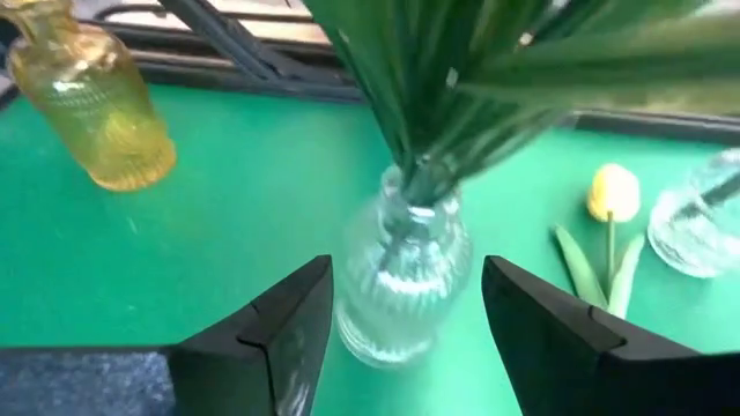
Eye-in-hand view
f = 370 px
- From the fingertips, how far forward (along the gripper axis) is the yellow bud at pixel column 615, row 186 (cm)? Roughly is fine. Say it as you would aloud.
- Seventeen centimetres.
- Is the separation between the vase at pixel column 73, row 68 and the tool tip below 60 centimetres? Return a boolean.
- True
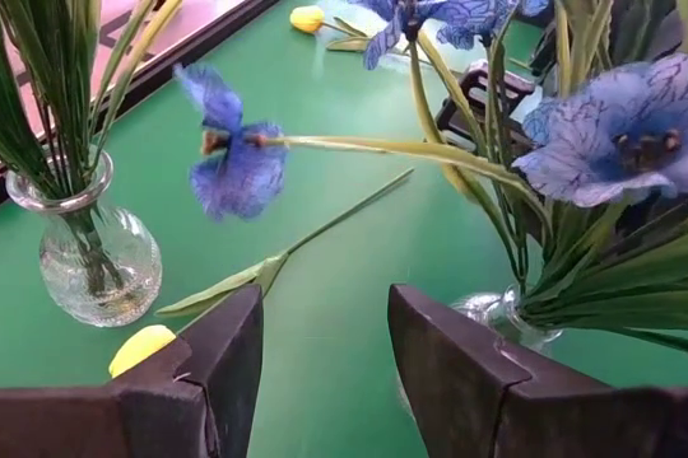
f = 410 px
- Is the separation between the blue bloom at pixel column 610, row 134 and the tool tip below 5 centimetres? Return a boolean.
- False
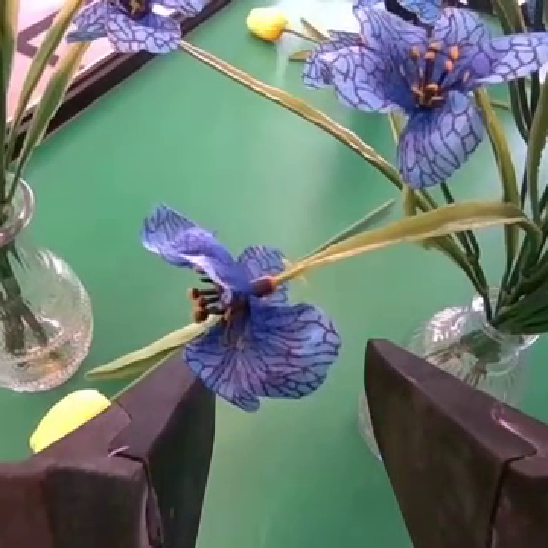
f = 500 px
- Is the separation between the small yellow tulip bud at pixel column 82, row 404 and the tool tip below 13 centimetres? Return a boolean.
- False
